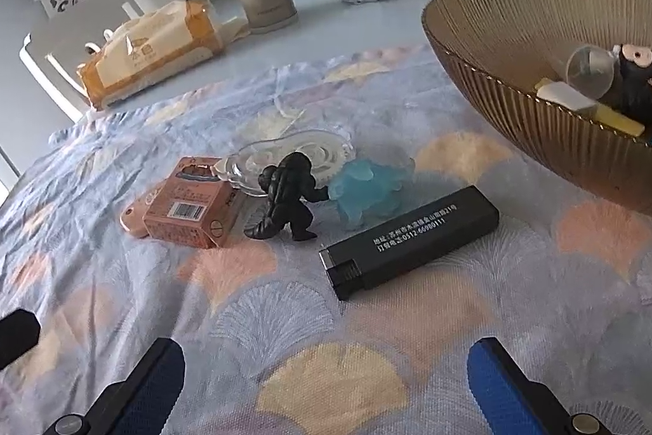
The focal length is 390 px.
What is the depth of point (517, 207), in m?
0.172
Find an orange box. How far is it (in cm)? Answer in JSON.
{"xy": [192, 214], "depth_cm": 20.2}
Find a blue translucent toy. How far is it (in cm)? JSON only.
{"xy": [370, 189], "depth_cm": 17.2}
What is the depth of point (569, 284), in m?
0.139
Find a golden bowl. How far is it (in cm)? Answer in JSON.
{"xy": [637, 180], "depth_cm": 10.0}
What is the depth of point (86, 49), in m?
0.615
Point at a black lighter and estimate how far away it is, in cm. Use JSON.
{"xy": [409, 240], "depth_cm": 16.3}
